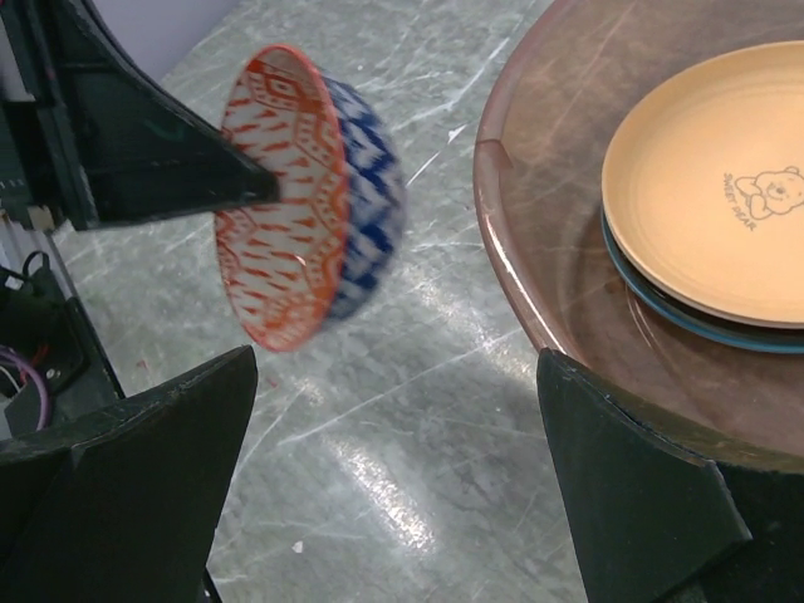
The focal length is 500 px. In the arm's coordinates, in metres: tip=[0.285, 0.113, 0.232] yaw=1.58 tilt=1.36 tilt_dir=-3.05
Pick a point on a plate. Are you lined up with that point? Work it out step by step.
Plate: pixel (705, 162)
Going straight down, the gripper lands at: (523, 465)
Offset right in the image ~ 0.148 m
Offset up in the image ~ 0.182 m
Image right, in the arm's axes = (cos(yaw), sin(yaw)) = (cos(1.58), sin(1.58)) = (-0.009, 1.000)
Image up, in the arm's axes = (-sin(yaw), cos(yaw)) = (-1.000, -0.009)
Move = offset right * image right + offset up * image up = 0.148 * (-0.009, 1.000) + 0.182 * (-1.000, -0.009) = (-0.183, 0.146) m
Goal = tip + move = (0.285, 0.113) + (-0.183, 0.146) = (0.102, 0.259) m
Length of the move = sqrt((-0.183)**2 + 0.146**2) = 0.234 m
Lined up (within 0.02 m)? 0.234 >= 0.02, so no
